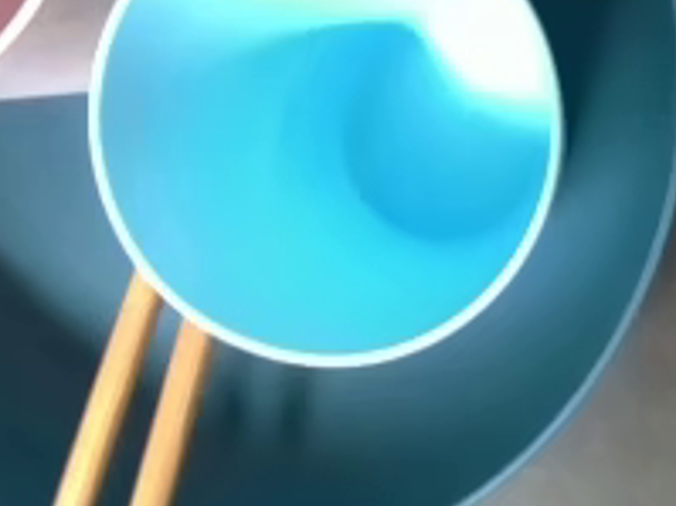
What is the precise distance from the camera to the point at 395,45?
10.14 inches

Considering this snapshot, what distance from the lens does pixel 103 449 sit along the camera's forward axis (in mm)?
240

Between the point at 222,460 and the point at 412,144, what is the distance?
85 mm

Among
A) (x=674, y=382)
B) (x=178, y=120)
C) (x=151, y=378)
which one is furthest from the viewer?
(x=151, y=378)

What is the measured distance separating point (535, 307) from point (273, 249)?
0.057 m

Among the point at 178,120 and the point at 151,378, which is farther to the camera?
the point at 151,378

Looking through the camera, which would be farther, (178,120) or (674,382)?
(674,382)

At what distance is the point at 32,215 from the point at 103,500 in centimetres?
8.0

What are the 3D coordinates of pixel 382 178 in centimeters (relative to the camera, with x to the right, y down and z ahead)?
(1.1, -1.7, 26.4)

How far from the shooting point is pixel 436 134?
10.23 inches

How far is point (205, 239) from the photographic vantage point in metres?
0.203

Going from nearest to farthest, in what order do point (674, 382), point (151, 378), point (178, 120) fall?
point (178, 120)
point (674, 382)
point (151, 378)

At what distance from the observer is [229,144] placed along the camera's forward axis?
0.223 meters

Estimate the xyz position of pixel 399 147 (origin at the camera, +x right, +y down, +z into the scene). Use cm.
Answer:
(1.5, -2.5, 26.3)

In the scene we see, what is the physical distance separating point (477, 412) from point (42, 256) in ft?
0.395

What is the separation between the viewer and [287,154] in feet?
0.800

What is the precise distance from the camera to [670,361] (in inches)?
9.75

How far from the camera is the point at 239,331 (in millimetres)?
187

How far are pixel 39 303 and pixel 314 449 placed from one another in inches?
3.09

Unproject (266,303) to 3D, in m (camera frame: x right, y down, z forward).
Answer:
(-0.011, 0.009, 0.198)

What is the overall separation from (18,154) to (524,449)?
15.2cm

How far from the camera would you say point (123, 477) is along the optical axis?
25.5cm
